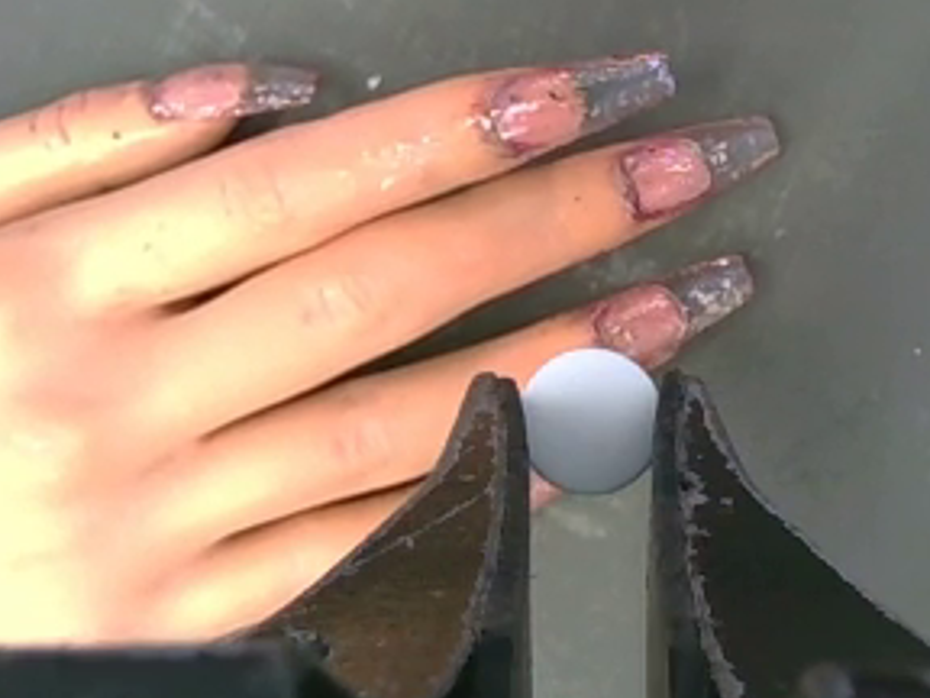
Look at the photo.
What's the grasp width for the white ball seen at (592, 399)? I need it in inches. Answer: 0.5
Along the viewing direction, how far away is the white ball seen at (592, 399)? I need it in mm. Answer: 130
